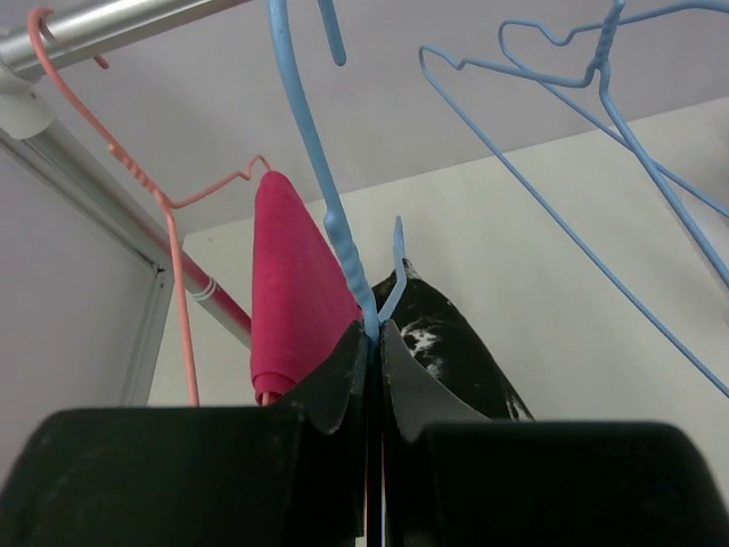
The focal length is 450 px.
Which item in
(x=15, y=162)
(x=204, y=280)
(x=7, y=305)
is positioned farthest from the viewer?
(x=15, y=162)

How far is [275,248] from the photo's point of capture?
378mm

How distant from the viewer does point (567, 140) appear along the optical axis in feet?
2.230

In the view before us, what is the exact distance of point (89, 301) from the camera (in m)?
0.690

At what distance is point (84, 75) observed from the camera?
0.562 meters

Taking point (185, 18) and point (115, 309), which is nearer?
point (185, 18)

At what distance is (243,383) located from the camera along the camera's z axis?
2.013 feet

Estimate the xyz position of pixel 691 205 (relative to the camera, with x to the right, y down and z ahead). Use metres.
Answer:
(0.398, -0.085, 0.544)

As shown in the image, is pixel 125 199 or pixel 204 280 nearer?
pixel 125 199

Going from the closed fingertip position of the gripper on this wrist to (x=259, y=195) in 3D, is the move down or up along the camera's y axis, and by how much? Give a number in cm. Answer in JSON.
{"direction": "up", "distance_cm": 9.5}

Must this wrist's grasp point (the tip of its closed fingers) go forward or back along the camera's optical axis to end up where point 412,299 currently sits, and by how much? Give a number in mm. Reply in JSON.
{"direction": "forward", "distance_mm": 135}

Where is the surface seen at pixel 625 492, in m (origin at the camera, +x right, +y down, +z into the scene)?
(0.017, 0.015, 0.030)

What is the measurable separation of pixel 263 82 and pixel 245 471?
24.82 inches

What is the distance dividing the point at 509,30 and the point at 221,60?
1.190 ft

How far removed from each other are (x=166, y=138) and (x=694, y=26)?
28.35 inches

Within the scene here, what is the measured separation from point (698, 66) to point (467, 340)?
0.610m

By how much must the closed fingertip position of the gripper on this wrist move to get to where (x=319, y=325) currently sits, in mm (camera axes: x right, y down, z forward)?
(-45, 25, 238)

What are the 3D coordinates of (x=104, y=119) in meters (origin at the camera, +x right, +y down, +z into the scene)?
(-0.371, -0.216, 0.613)

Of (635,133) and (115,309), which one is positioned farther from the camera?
(115,309)

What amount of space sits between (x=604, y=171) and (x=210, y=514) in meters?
0.711

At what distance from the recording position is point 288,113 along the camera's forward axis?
62.5 cm

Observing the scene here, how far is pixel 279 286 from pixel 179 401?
1.249 feet

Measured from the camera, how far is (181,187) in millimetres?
724

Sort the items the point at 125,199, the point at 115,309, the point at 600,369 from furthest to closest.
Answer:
1. the point at 115,309
2. the point at 600,369
3. the point at 125,199

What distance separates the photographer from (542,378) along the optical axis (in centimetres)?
50.3

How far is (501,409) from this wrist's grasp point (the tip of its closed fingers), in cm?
10.8

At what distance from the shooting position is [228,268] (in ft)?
2.426
